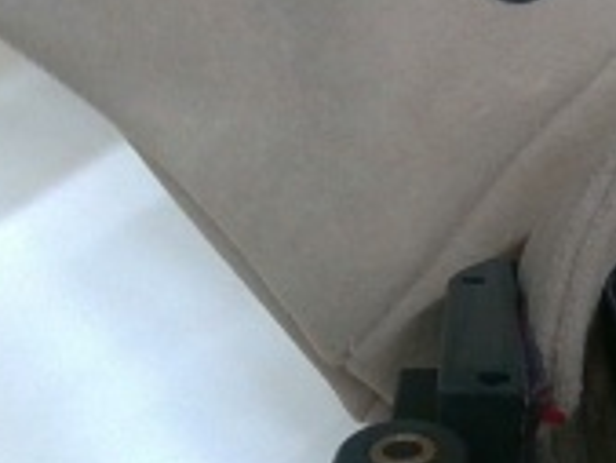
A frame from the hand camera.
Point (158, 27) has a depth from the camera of 13.7cm.
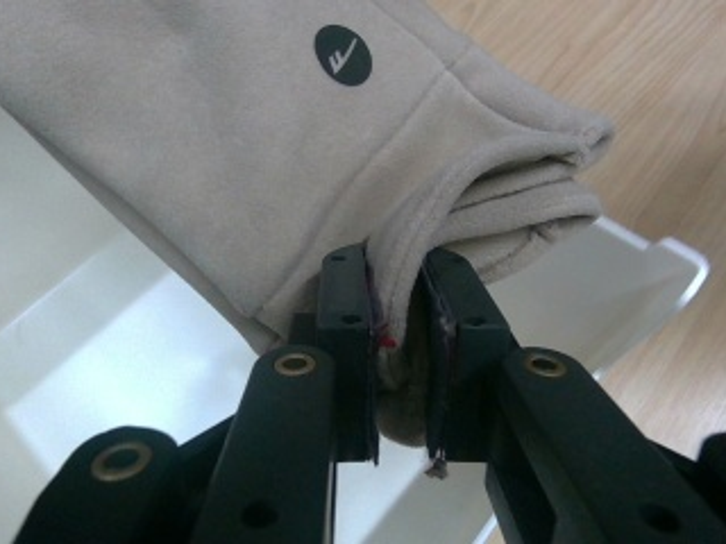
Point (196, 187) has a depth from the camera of 11.8cm.
